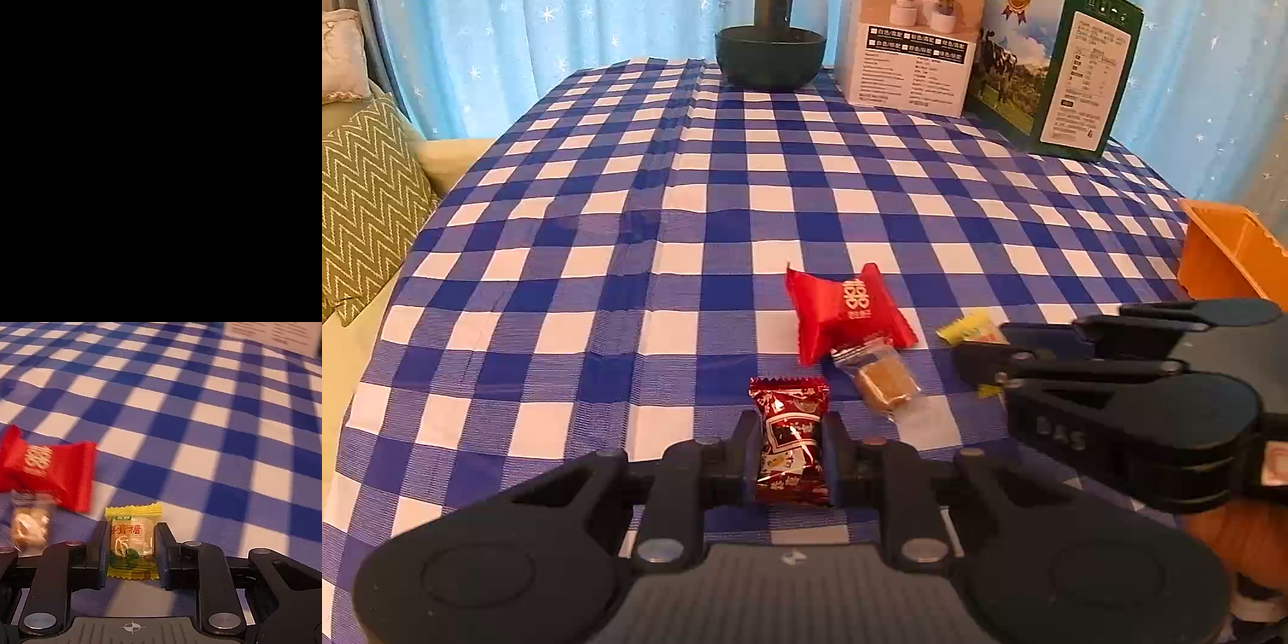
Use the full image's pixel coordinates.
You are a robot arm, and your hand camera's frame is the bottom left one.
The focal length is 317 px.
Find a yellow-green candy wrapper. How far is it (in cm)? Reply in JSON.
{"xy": [133, 539], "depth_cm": 13.1}
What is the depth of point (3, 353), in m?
0.340
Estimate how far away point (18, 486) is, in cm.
17.7
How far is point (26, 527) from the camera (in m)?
0.159
